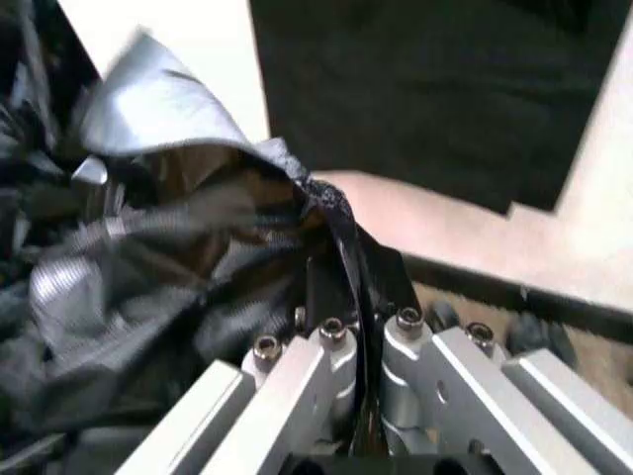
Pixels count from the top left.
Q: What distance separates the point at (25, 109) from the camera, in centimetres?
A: 59.0 cm
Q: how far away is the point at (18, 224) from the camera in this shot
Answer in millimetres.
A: 590 mm
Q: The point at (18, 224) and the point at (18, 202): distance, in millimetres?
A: 31 mm
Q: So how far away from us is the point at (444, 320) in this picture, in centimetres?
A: 54.3 cm
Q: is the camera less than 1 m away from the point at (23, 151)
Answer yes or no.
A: yes
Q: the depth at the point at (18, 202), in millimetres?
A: 585 mm
